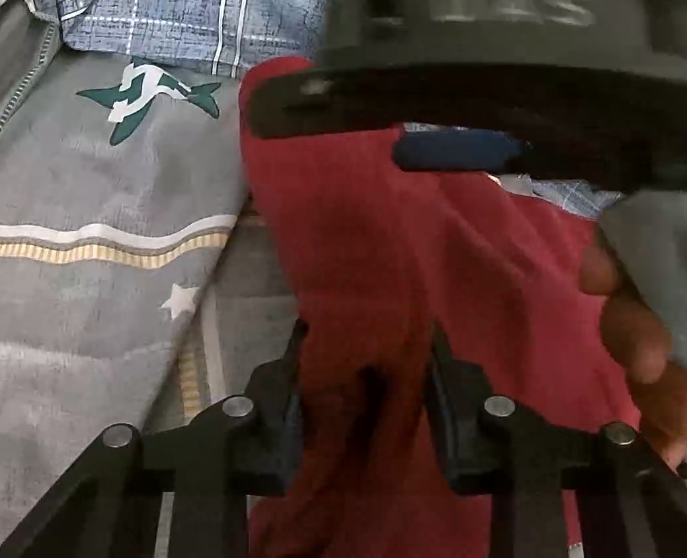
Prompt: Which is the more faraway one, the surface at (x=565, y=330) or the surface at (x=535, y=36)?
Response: surface at (x=565, y=330)

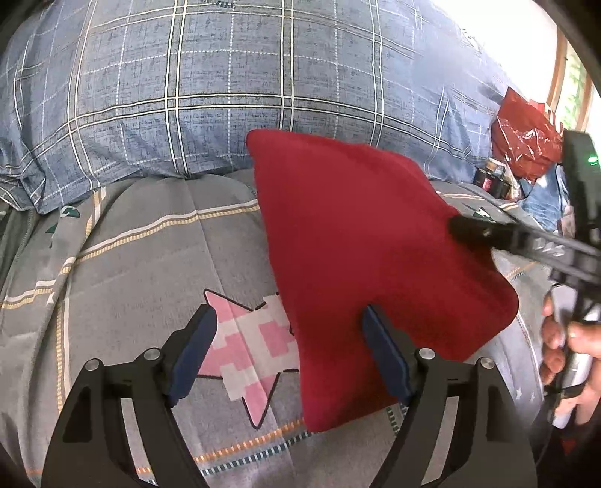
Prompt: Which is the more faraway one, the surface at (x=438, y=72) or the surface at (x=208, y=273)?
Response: surface at (x=438, y=72)

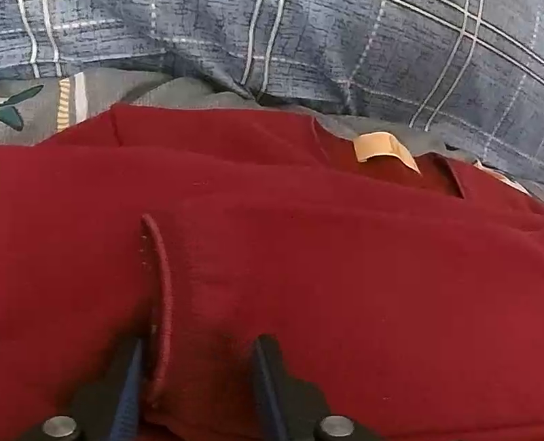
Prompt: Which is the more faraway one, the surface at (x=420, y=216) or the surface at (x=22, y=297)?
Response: surface at (x=420, y=216)

